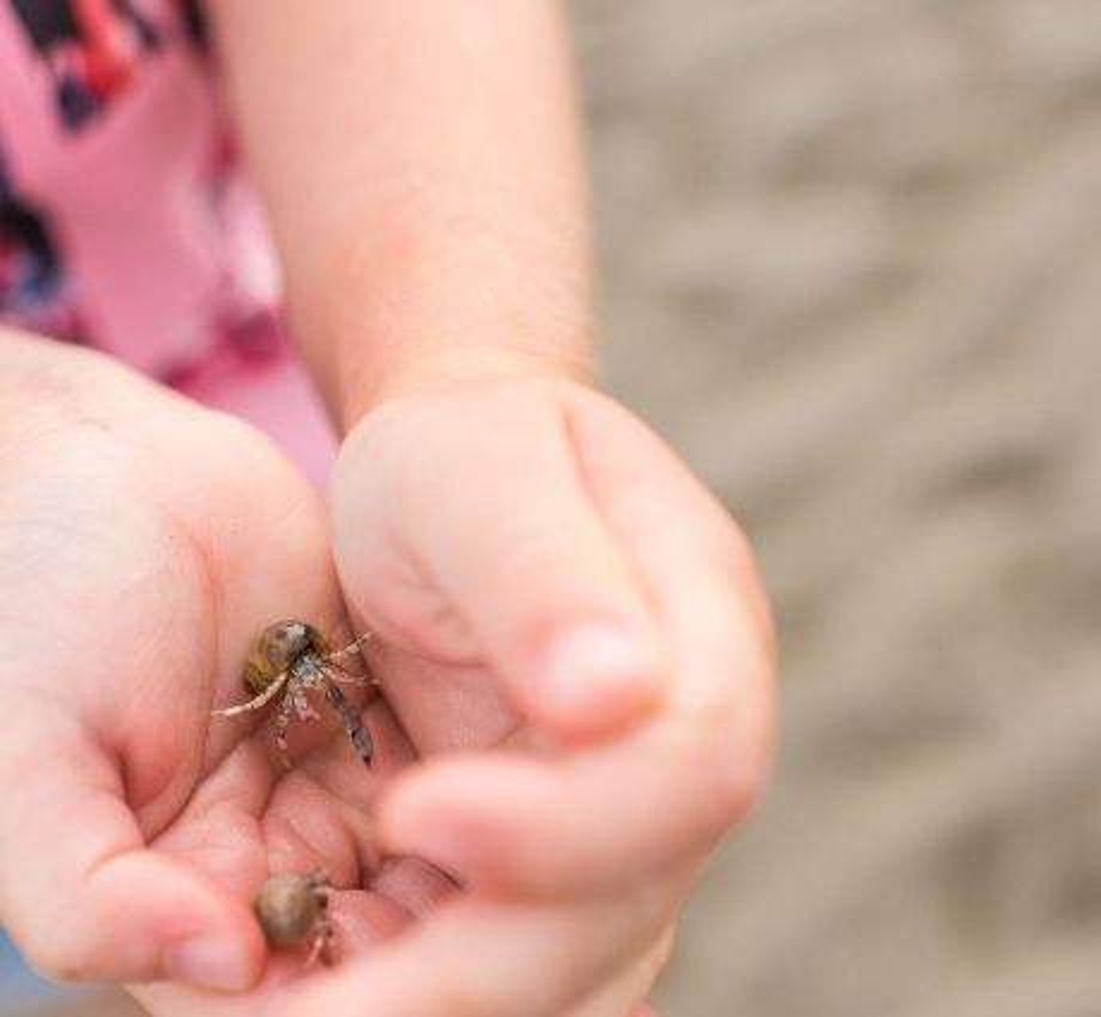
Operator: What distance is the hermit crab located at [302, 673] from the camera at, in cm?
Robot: 29.4
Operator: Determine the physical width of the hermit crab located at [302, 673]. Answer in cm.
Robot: 1.6
